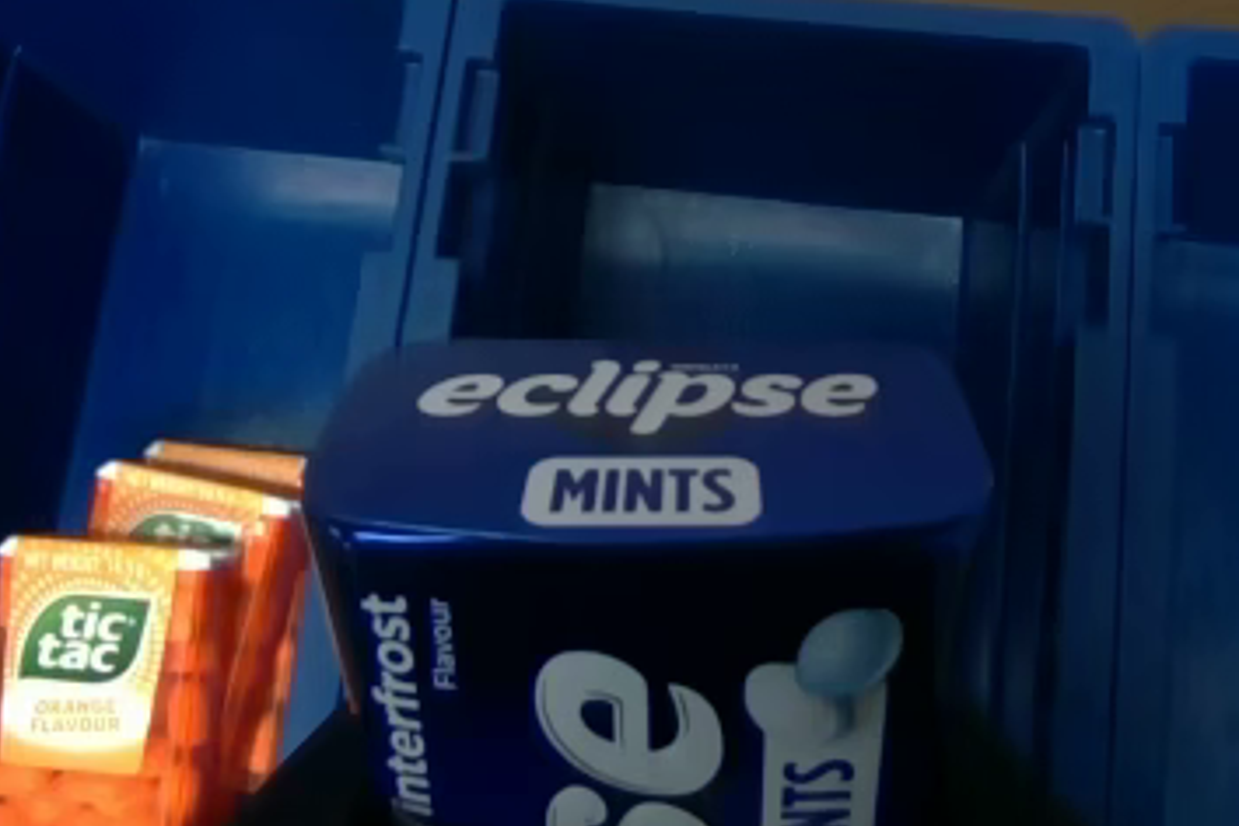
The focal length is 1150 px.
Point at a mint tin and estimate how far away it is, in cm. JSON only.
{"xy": [642, 603], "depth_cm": 6.1}
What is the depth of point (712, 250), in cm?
23.6
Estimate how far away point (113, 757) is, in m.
0.184
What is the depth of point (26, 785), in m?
0.184
